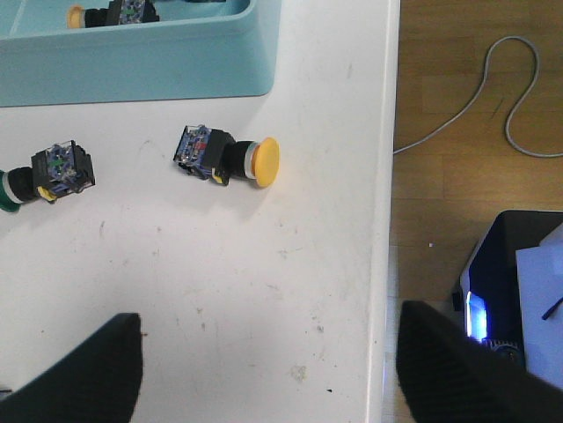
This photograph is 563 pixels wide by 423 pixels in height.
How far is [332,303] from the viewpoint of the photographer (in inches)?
12.34

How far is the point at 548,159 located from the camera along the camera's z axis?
4.013 ft

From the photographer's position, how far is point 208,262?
1.116 ft

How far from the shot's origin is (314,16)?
39.6 centimetres

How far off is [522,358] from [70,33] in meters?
0.86

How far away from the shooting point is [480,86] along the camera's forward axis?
132.9 cm

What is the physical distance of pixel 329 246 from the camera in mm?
327

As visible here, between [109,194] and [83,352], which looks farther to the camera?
[109,194]

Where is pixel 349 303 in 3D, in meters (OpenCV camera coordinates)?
(0.049, 0.080, 0.311)

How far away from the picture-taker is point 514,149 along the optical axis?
1250mm

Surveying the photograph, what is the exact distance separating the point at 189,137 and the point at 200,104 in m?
0.06

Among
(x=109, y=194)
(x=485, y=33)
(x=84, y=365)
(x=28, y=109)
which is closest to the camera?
(x=84, y=365)

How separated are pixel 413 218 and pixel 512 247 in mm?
378

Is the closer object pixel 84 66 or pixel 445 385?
pixel 445 385

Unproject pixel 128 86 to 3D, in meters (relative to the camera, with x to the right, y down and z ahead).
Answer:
(-0.133, -0.091, 0.376)

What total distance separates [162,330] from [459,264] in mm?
1020

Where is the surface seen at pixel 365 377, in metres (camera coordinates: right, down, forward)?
(0.057, 0.126, 0.295)

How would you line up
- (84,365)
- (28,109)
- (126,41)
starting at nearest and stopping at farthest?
(84,365) → (126,41) → (28,109)

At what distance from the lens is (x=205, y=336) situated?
32.2cm

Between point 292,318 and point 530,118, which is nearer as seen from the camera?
point 292,318

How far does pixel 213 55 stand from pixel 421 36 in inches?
49.87

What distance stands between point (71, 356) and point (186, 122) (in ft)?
1.05

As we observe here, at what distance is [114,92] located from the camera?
38.6 centimetres
